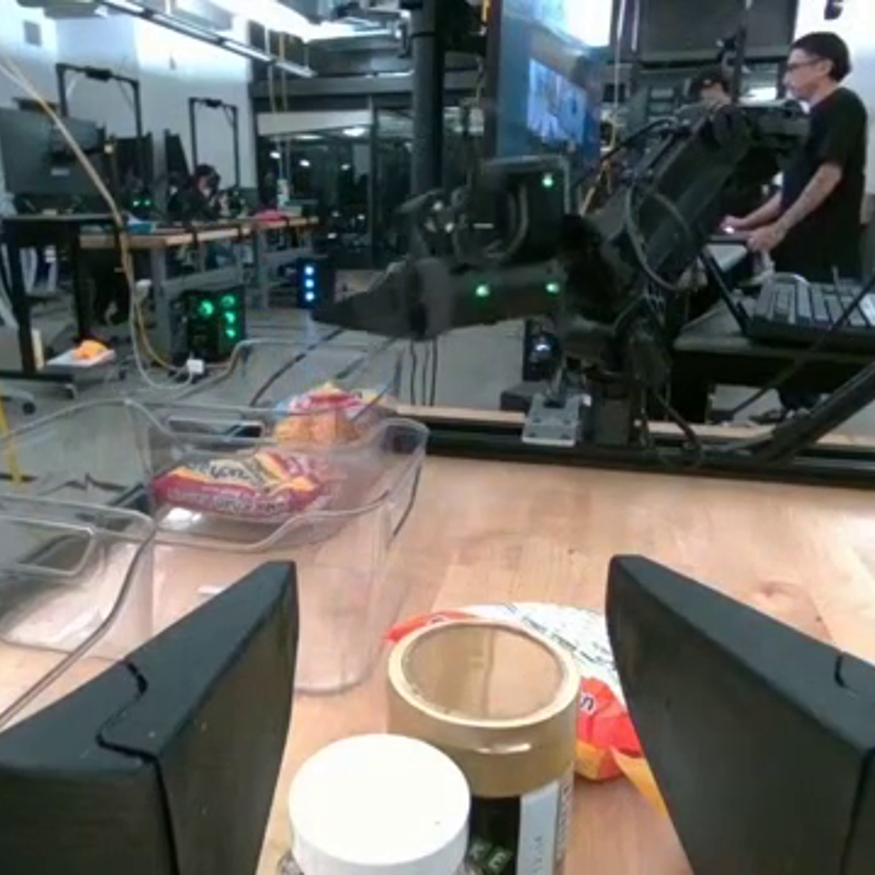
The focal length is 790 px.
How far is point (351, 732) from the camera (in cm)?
37.9
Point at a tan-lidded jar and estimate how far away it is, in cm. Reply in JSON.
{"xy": [482, 679], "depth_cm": 25.1}
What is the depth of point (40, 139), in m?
3.636
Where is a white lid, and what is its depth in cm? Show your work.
Position in the image: (380, 788)
Opposite edges: (290, 804), (470, 804)
Size in pixels = 470 - 290 = 180 px
Physical size: about 4.3 cm
Depth = focal length * physical size / size in pixels = 790 * 4.3 / 180 = 18.9 cm
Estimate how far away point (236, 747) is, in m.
0.077
